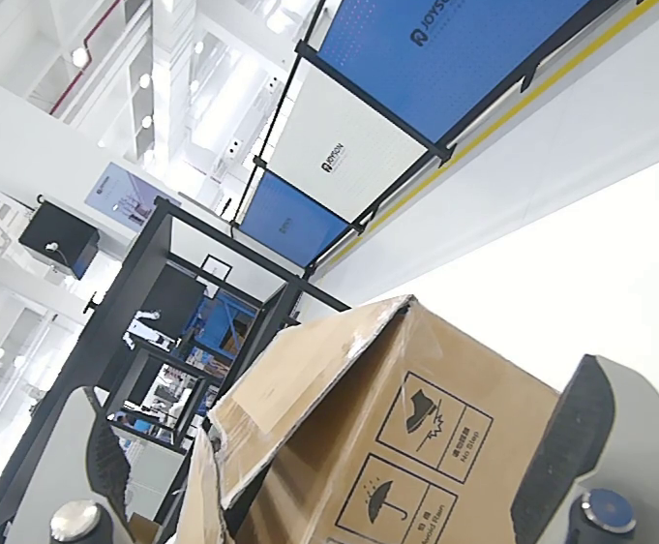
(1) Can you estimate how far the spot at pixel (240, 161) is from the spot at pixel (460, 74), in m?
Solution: 3.72
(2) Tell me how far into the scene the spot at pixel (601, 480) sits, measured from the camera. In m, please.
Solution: 0.07
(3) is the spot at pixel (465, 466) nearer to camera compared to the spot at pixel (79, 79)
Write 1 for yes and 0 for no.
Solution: 1
